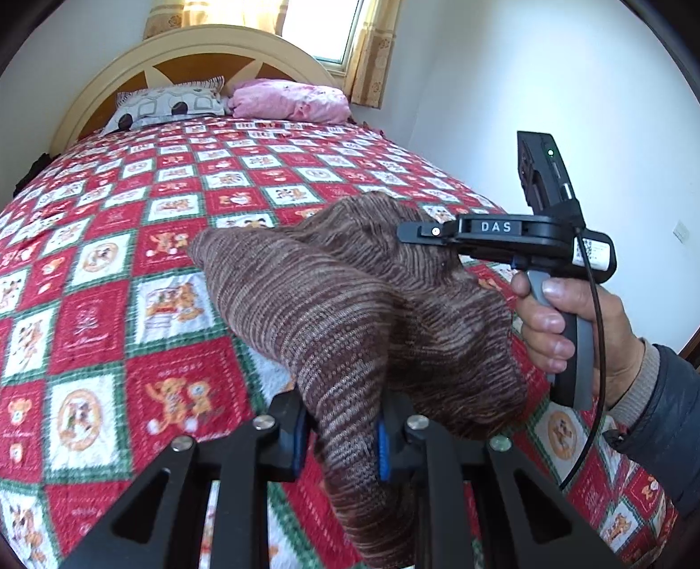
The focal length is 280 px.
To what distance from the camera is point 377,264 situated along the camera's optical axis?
0.721 feet

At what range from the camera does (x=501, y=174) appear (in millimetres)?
1442

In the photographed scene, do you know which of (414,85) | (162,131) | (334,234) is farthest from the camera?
(414,85)

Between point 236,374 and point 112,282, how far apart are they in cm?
17.5

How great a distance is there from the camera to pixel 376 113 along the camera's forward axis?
1.707 meters

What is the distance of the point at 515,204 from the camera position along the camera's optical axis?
55.74 inches

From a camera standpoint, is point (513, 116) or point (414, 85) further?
point (414, 85)

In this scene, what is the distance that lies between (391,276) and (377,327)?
4.30 inches

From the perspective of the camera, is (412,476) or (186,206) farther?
(186,206)

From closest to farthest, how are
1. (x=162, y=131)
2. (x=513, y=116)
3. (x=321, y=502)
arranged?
(x=321, y=502), (x=162, y=131), (x=513, y=116)

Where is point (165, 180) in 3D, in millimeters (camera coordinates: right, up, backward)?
(-346, 203, -404)

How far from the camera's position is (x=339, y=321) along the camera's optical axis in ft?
0.353

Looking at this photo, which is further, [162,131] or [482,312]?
[162,131]

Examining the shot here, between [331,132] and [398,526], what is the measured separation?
1158mm

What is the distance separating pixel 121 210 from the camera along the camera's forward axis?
29.4 centimetres

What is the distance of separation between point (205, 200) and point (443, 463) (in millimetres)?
418

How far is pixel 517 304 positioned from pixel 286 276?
17.3cm

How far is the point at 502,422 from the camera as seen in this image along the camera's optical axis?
14.9 cm

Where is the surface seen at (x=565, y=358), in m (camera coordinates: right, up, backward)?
(0.160, -0.051, -0.150)

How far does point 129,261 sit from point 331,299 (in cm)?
26.1

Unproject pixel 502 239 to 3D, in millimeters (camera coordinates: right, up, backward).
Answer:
(96, 30, -151)

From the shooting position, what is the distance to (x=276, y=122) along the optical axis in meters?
0.963

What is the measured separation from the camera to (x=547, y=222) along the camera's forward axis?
0.133 m
